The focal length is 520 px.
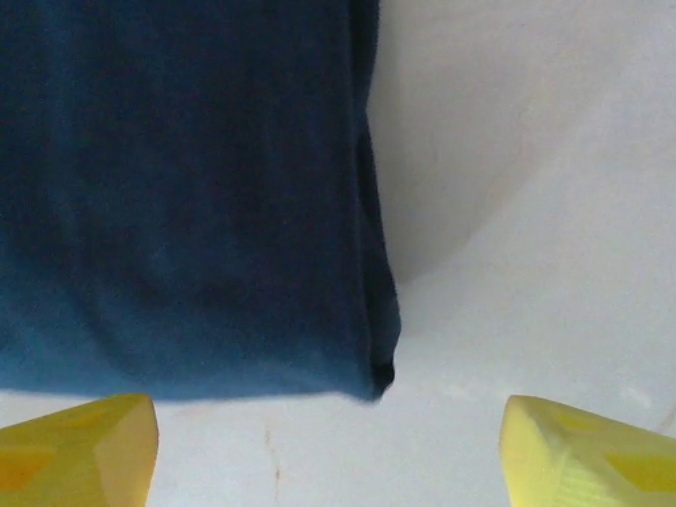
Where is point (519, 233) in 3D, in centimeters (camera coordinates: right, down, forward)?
(5.3, -0.6, 15.2)

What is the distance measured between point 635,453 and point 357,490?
13.6 centimetres

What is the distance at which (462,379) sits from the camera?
0.169 meters

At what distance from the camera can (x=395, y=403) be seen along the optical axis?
177mm

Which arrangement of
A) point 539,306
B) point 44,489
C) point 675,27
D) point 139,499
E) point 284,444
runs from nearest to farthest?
1. point 44,489
2. point 139,499
3. point 675,27
4. point 539,306
5. point 284,444

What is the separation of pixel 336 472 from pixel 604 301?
0.358 feet

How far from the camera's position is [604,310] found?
0.501 feet

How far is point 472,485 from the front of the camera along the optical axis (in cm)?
17.9

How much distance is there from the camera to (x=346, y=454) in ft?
0.618

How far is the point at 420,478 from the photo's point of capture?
183 mm

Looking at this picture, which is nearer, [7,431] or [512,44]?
[7,431]

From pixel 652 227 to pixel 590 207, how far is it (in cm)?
1.7

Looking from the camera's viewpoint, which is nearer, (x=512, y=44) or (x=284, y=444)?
(x=512, y=44)

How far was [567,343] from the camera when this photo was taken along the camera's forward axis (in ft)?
0.519

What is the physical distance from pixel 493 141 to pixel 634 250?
49 mm

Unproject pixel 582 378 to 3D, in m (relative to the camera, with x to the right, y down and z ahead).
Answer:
(0.074, 0.038, 0.160)

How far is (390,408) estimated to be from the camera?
0.178 meters

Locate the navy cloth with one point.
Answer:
[127, 143]
